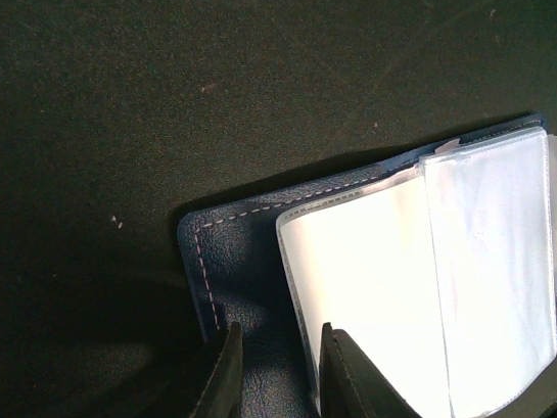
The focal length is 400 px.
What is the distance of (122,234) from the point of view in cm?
8.5

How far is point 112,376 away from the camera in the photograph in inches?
3.39

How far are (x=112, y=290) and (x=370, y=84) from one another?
8.8 centimetres

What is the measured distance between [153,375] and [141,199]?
4.0 centimetres

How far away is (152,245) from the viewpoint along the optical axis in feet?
0.290

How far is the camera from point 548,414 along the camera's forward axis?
194 mm

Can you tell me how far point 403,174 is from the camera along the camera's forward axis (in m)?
0.119

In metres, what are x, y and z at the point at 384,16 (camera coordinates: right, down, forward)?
(0.031, -0.057, 0.118)

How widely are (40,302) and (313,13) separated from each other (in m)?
0.093

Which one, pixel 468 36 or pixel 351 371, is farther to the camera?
pixel 468 36

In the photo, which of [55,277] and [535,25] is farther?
[535,25]

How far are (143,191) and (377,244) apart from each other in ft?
0.213

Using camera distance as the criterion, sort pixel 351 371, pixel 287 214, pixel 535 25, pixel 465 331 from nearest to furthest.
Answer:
pixel 351 371 → pixel 287 214 → pixel 465 331 → pixel 535 25

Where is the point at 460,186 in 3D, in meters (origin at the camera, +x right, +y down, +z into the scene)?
(0.059, -0.007, 0.129)

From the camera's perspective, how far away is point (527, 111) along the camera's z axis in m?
0.162

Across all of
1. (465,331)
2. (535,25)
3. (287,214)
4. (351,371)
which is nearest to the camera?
(351,371)

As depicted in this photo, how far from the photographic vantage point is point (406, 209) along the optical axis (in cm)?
11.9

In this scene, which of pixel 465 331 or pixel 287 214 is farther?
pixel 465 331

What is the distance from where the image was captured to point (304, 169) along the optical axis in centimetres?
10.8

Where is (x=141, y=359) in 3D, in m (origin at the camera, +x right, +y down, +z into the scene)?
(-0.031, 0.034, 0.089)

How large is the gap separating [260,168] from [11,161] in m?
0.052

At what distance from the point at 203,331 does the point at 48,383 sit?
33mm

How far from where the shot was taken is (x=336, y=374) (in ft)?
0.252
